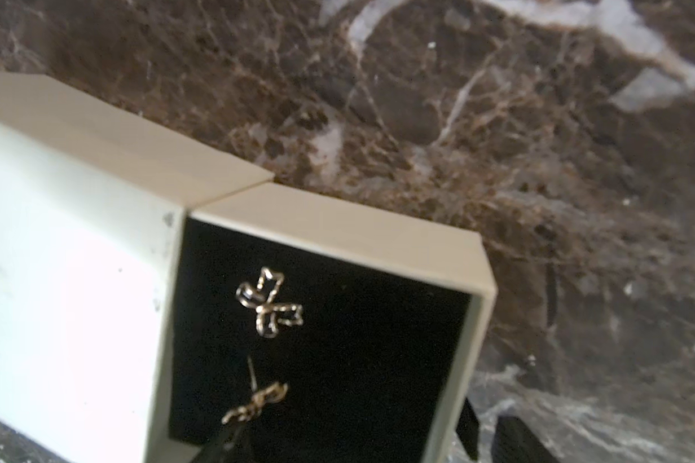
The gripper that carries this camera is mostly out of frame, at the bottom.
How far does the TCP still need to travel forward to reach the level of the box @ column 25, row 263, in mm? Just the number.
9

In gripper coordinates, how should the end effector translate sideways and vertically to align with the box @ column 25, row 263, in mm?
left by 78, then up by 43

